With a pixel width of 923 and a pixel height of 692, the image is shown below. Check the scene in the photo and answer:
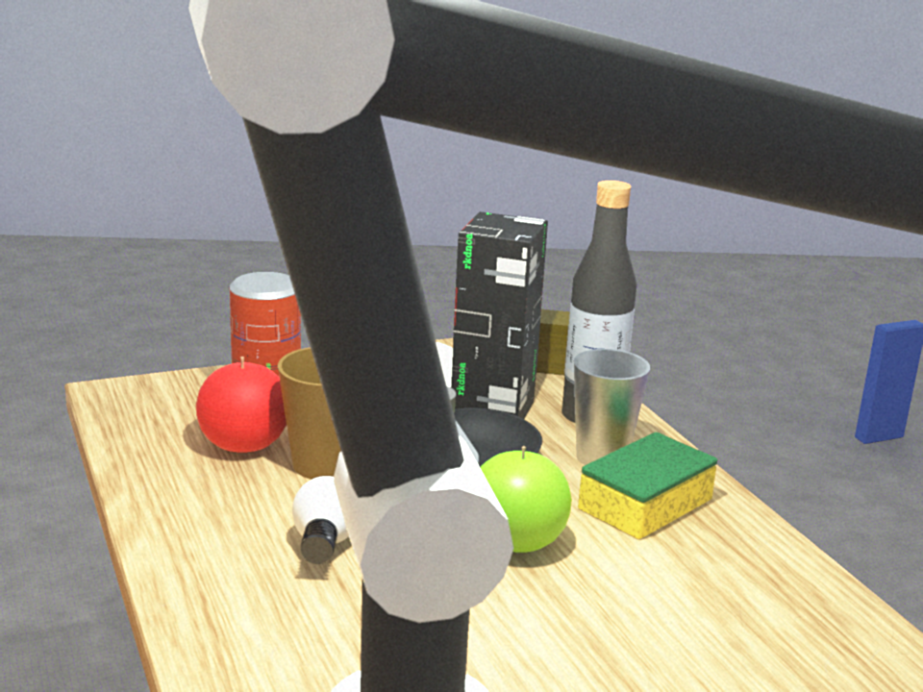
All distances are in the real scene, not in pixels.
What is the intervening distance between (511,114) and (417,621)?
10.84 inches

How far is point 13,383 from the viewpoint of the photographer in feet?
8.787

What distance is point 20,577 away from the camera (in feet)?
6.633

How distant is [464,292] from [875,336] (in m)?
1.609

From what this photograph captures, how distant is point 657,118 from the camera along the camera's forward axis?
62.4cm

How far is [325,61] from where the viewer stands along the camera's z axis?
1.811 ft

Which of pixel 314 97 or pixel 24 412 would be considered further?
pixel 24 412

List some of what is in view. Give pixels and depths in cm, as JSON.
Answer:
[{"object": "cup", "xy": [607, 400], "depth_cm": 109.5}, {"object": "sponge", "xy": [647, 483], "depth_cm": 102.7}]

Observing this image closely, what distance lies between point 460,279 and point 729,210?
2659mm

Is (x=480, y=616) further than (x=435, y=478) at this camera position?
Yes

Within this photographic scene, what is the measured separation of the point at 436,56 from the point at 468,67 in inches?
0.64

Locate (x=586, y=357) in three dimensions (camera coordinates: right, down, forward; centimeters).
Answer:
(11.2, 1.0, 113.7)

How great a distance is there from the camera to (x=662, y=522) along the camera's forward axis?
103.9 cm

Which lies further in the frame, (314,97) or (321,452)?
(321,452)

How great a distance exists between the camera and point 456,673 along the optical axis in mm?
728

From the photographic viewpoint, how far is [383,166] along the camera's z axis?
60.4cm

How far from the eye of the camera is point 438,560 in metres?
0.670

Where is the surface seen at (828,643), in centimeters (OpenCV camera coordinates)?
(26.4, 21.4, 90.6)
